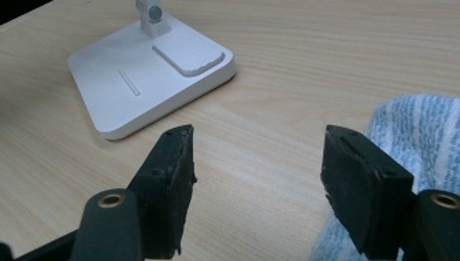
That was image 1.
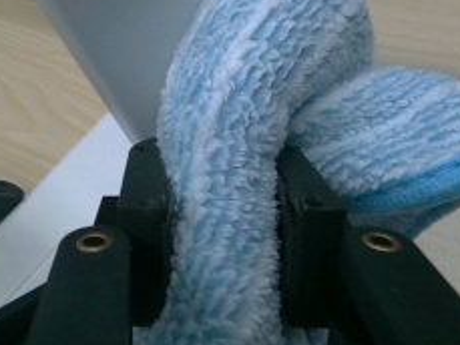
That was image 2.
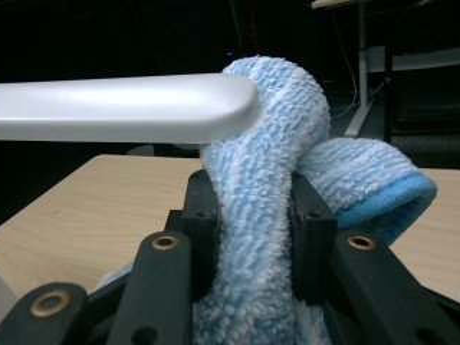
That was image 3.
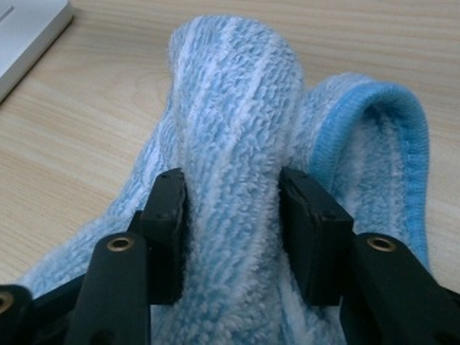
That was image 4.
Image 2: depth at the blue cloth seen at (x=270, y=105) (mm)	80
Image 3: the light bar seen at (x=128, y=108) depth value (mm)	91
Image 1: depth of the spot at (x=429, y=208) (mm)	62
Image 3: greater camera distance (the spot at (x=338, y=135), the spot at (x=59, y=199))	spot at (x=338, y=135)
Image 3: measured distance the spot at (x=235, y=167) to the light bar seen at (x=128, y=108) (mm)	36
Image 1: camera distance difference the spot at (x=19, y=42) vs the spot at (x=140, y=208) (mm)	364
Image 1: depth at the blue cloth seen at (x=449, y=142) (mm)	119
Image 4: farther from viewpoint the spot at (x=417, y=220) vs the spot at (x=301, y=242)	spot at (x=417, y=220)
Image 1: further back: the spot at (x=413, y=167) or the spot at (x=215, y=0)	spot at (x=215, y=0)
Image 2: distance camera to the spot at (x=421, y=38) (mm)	235
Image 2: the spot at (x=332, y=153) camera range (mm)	97
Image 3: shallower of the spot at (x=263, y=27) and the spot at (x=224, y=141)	spot at (x=224, y=141)
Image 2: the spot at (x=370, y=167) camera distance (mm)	94
